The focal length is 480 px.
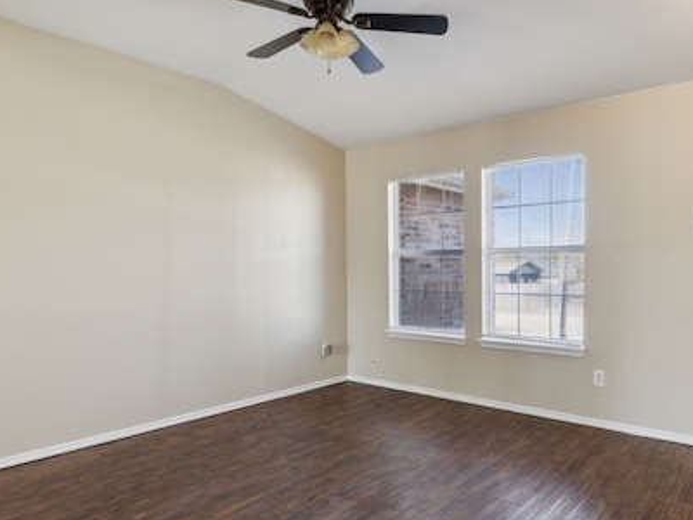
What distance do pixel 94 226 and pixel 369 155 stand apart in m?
2.61

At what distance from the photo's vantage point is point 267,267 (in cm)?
477

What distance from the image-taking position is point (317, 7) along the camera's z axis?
250 cm

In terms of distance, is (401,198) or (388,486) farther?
(401,198)

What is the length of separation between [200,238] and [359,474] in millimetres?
2388

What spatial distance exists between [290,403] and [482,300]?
6.63 ft

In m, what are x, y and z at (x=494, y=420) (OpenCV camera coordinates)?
(1.22, 1.31, 3.79)

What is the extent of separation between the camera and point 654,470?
267 cm

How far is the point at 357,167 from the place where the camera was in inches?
210

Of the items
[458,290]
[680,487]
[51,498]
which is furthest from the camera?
[458,290]

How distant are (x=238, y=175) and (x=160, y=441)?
225 cm

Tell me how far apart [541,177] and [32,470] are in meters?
4.14

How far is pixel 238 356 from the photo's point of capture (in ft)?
14.9

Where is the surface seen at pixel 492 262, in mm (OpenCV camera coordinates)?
(1343, 25, 4257)

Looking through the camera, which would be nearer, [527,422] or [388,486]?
[388,486]

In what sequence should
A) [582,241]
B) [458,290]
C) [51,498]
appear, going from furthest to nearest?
[458,290] → [582,241] → [51,498]

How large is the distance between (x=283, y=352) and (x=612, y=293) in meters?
3.05

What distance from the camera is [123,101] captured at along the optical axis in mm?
3951

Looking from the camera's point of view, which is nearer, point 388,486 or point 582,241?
point 388,486

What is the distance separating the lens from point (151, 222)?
4068 mm

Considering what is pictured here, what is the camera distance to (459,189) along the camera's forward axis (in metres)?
4.48

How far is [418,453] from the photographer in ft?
10.6

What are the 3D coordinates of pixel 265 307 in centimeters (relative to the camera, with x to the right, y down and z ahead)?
(-72, 45, 475)
